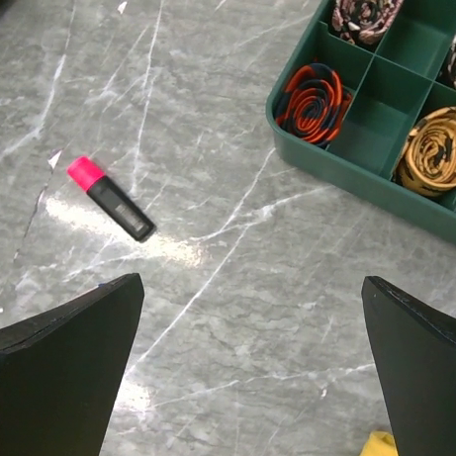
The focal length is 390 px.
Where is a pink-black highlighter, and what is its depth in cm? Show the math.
Pixel: (90, 177)
Endpoints: (73, 161), (148, 236)
Size in the image = √((148 − 73)² + (236 − 161)²) = 106 px
Real size ≈ 10.9 cm
Depth = focal length × real size ÷ size in the image = 390 × 10.9 ÷ 106 = 40.1 cm
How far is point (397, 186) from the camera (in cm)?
31.8
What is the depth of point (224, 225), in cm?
39.9
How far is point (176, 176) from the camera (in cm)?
40.9
